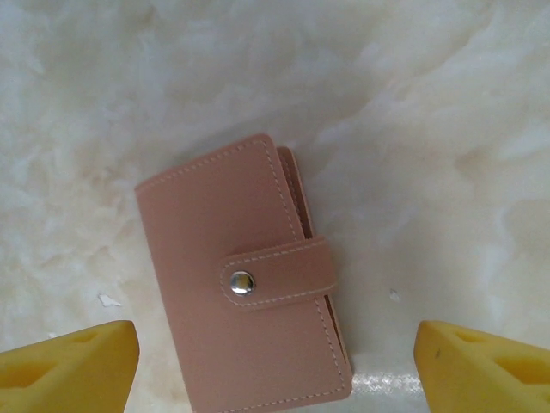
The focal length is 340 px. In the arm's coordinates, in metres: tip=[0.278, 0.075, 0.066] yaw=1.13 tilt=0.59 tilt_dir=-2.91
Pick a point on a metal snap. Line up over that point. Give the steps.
Metal snap: pixel (241, 281)
Where the gripper would land: (311, 306)
Gap right in the picture ≈ -0.024 m
Gap up in the picture ≈ 0.010 m
Picture right, in the arm's axes = (cos(yaw), sin(yaw)) = (cos(1.13), sin(1.13)) = (0.427, 0.904)
Picture up, in the arm's axes = (-sin(yaw), cos(yaw)) = (-0.904, 0.427)
Move = gap right × picture right + gap up × picture up = -0.024 × (0.427, 0.904) + 0.010 × (-0.904, 0.427) = (-0.019, -0.017) m
New position = tip + move = (0.278, 0.075) + (-0.019, -0.017) = (0.259, 0.058) m
Distance to move = √((-0.019)² + (-0.017)²) = 0.025 m
Lined up already (within 0.02 m)? 0.025 ≥ 0.02, so no
